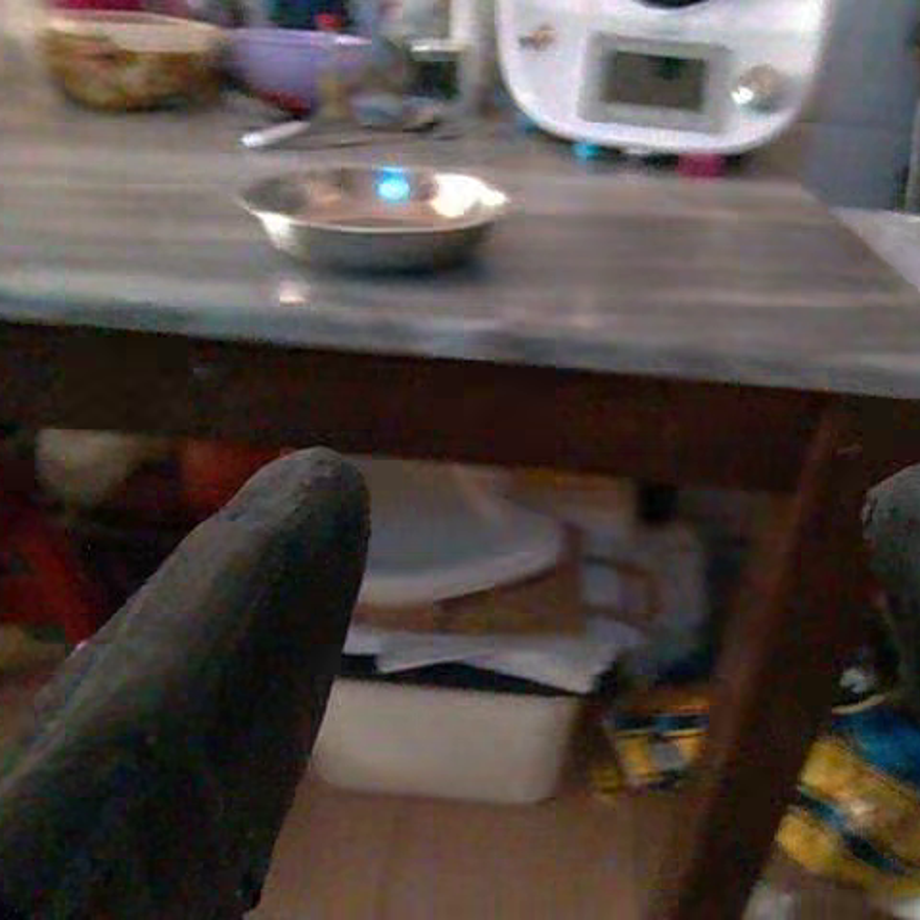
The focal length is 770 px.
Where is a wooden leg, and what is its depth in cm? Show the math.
Pixel: (792, 633)
Endpoints: (727, 632), (835, 678)
Apparent size = √((835 − 727)² + (678 − 632)²) = 117 px
Actual size ≈ 6.8 cm
Distance from the camera = focal length × actual size ÷ apparent size = 770 × 6.8 ÷ 117 = 44.8 cm
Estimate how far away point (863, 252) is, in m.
0.51
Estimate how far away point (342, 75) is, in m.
0.75
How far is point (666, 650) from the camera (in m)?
0.85
